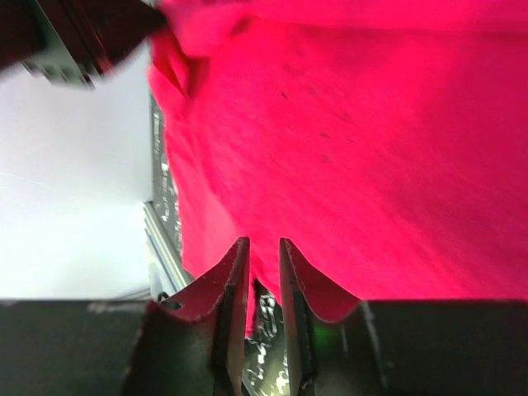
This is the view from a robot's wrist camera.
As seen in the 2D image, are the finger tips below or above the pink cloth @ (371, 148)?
In the 2D image, the finger tips are below the pink cloth @ (371, 148).

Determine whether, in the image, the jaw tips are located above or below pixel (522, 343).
In the image, the jaw tips are above pixel (522, 343).

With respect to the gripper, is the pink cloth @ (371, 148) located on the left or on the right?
right

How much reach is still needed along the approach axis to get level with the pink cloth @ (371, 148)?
Around 41 millimetres forward.

